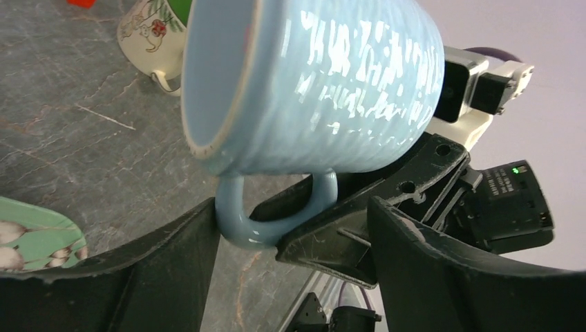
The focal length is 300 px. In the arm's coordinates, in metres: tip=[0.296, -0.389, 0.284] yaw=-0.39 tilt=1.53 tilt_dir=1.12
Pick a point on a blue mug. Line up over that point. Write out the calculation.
Blue mug: pixel (312, 76)
Spot straight below the gripper: (276, 211)
Offset right in the image ≈ -0.058 m, ignoring height (the point only appears right of the landing spot because of the viewpoint)
Offset up in the image ≈ 0.000 m
Image right, in the arm's axes = (cos(yaw), sin(yaw)) = (cos(-0.39), sin(-0.39)) = (0.925, -0.380)
Image up, in the arm's axes = (-sin(yaw), cos(yaw)) = (0.380, 0.925)
Move = offset right · image right + offset up · image up = -0.058 · (0.925, -0.380) + 0.000 · (0.380, 0.925) = (-0.054, 0.022) m
Target = tip + move = (0.296, -0.389) + (-0.054, 0.022) = (0.242, -0.367) m
Length of the move = √((-0.054)² + 0.022²) = 0.058 m
Already lined up (within 0.02 m)? 0.058 ≥ 0.02, so no
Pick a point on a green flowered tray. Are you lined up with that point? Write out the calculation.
Green flowered tray: pixel (43, 243)
Spot straight below the gripper: (276, 211)
Offset right in the image ≈ -0.036 m
Offset up in the image ≈ 0.030 m, ignoring height (the point only appears below the landing spot because of the viewpoint)
Image right, in the arm's axes = (cos(yaw), sin(yaw)) = (cos(-0.39), sin(-0.39)) = (0.925, -0.380)
Image up, in the arm's axes = (-sin(yaw), cos(yaw)) = (0.380, 0.925)
Move = offset right · image right + offset up · image up = -0.036 · (0.925, -0.380) + 0.030 · (0.380, 0.925) = (-0.022, 0.041) m
Target = tip + move = (0.296, -0.389) + (-0.022, 0.041) = (0.274, -0.348) m
Length of the move = √((-0.022)² + 0.041²) = 0.047 m
Lined up (within 0.02 m)? 0.047 ≥ 0.02, so no
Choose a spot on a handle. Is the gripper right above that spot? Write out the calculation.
Handle: pixel (251, 234)
Spot straight below the gripper: (276, 211)
Offset right in the image ≈ -0.015 m
Offset up in the image ≈ -0.018 m
Image right, in the arm's axes = (cos(yaw), sin(yaw)) = (cos(-0.39), sin(-0.39)) = (0.925, -0.380)
Image up, in the arm's axes = (-sin(yaw), cos(yaw)) = (0.380, 0.925)
Move = offset right · image right + offset up · image up = -0.015 · (0.925, -0.380) + (-0.018) · (0.380, 0.925) = (-0.021, -0.011) m
Target = tip + move = (0.296, -0.389) + (-0.021, -0.011) = (0.275, -0.400) m
Length of the move = √((-0.021)² + (-0.011)²) = 0.024 m
Lined up (within 0.02 m)? 0.024 ≥ 0.02, so no
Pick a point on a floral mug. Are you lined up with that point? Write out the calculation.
Floral mug: pixel (151, 27)
Spot straight below the gripper: (276, 211)
Offset right in the image ≈ -0.053 m
Offset up in the image ≈ 0.290 m
Image right, in the arm's axes = (cos(yaw), sin(yaw)) = (cos(-0.39), sin(-0.39)) = (0.925, -0.380)
Image up, in the arm's axes = (-sin(yaw), cos(yaw)) = (0.380, 0.925)
Move = offset right · image right + offset up · image up = -0.053 · (0.925, -0.380) + 0.290 · (0.380, 0.925) = (0.061, 0.288) m
Target = tip + move = (0.296, -0.389) + (0.061, 0.288) = (0.357, -0.101) m
Length of the move = √(0.061² + 0.288²) = 0.294 m
Lined up (within 0.02 m)? 0.294 ≥ 0.02, so no
